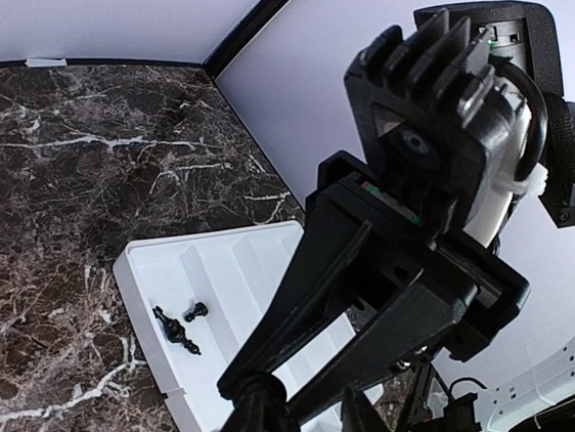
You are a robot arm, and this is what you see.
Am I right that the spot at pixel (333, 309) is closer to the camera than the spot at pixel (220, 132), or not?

yes

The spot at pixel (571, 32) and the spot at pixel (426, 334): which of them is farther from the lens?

spot at pixel (571, 32)

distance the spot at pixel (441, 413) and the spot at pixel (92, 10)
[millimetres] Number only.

895

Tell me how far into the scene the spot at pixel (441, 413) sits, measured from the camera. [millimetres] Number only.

571

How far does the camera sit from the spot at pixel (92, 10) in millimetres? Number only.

368

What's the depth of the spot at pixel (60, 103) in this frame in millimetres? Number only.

350

